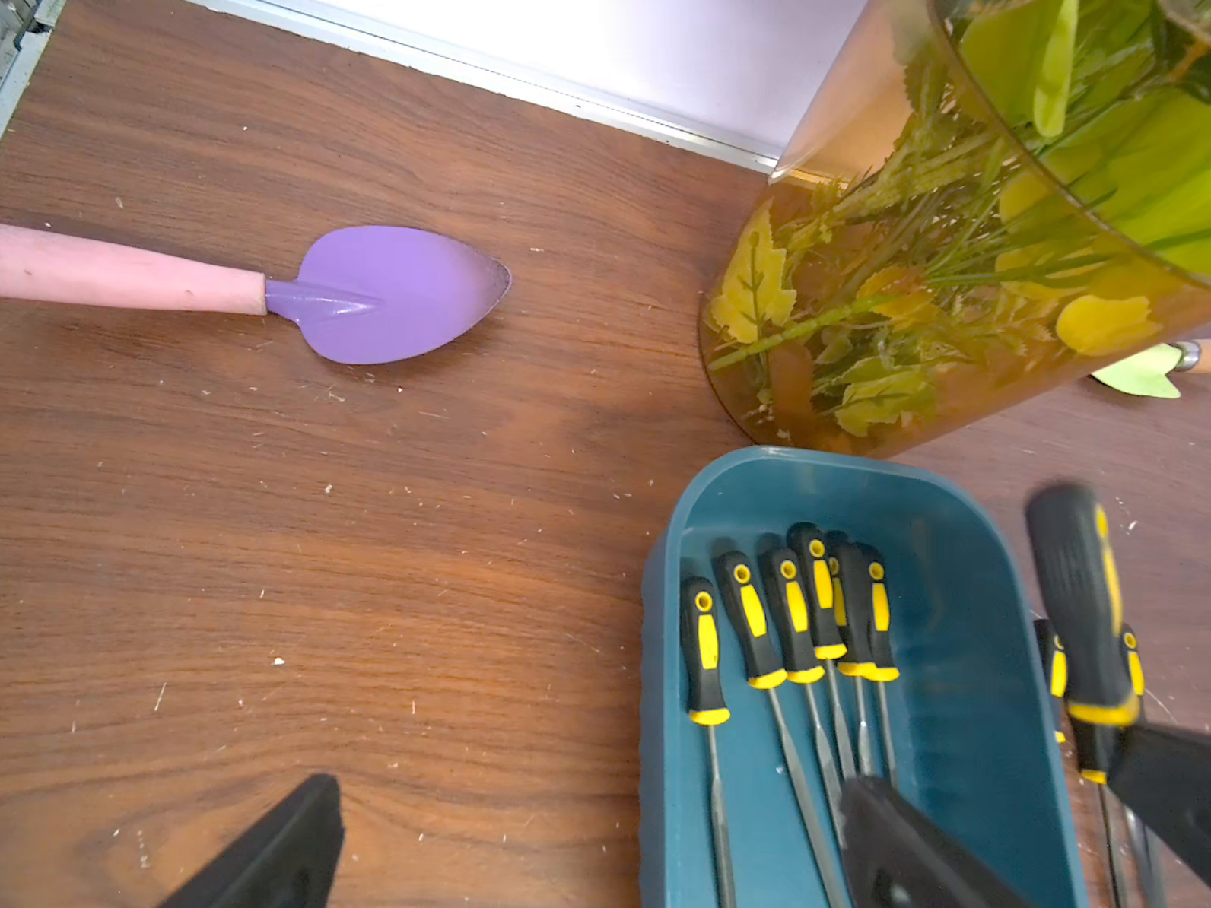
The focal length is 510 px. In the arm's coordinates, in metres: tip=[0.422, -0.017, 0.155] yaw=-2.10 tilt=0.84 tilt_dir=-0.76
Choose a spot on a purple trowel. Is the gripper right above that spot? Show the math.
Purple trowel: at (393, 290)
Spot straight below the gripper: (504, 727)
Gap right in the picture ≈ -0.067 m
Gap up in the picture ≈ 0.194 m
Picture right, in the arm's axes = (cos(yaw), sin(yaw)) = (cos(-2.10), sin(-2.10)) = (-0.505, -0.863)
Picture up, in the arm's axes = (-sin(yaw), cos(yaw)) = (0.863, -0.505)
Move = gap right × picture right + gap up × picture up = -0.067 × (-0.505, -0.863) + 0.194 × (0.863, -0.505) = (0.201, -0.040) m
New position = tip + move = (0.422, -0.017) + (0.201, -0.040) = (0.623, -0.057) m
Length of the move = √(0.201² + (-0.040)²) = 0.205 m
Lined up (within 0.02 m)? 0.205 ≥ 0.02, so no
